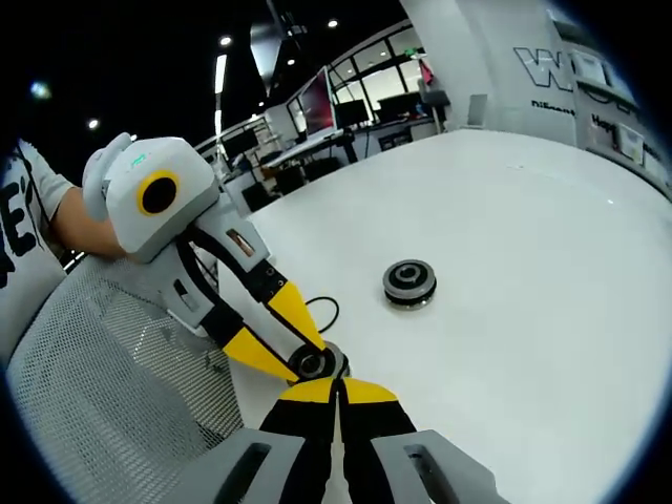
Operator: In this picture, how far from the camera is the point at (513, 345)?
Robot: 107 millimeters
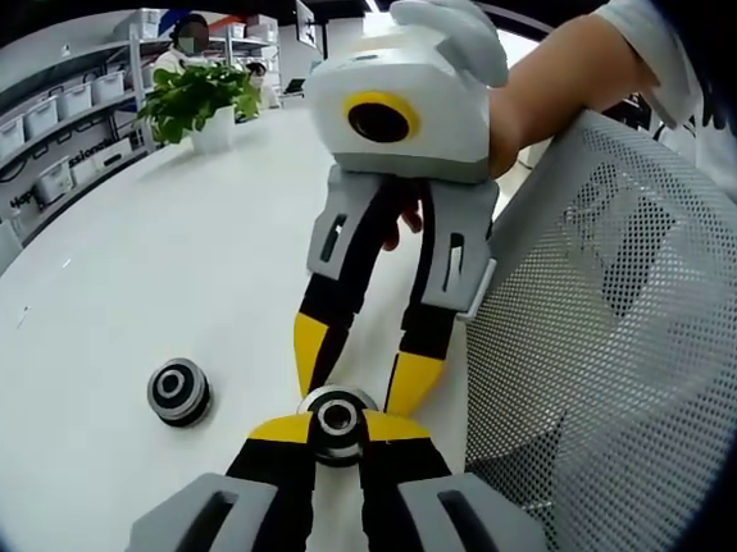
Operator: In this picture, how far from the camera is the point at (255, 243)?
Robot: 262 millimeters
